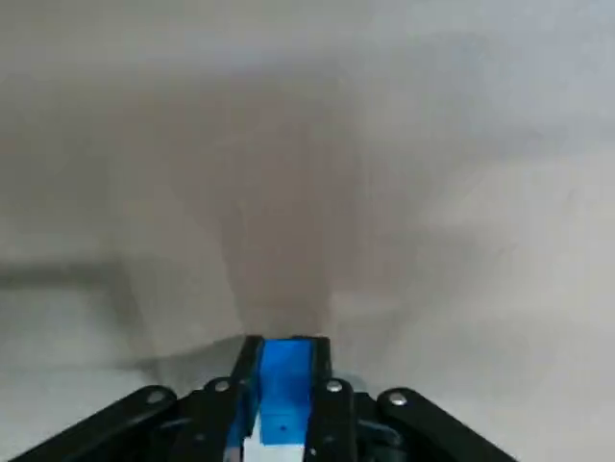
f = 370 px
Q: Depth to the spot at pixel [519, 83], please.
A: 12.9 centimetres.
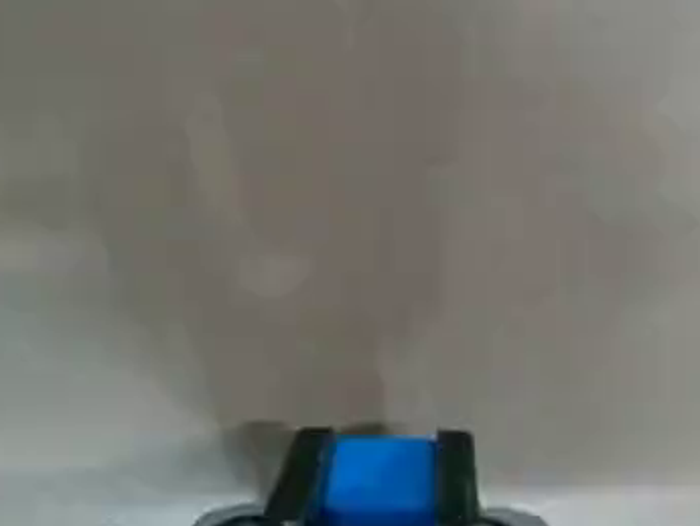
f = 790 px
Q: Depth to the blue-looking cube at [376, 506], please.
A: 13.5 centimetres.
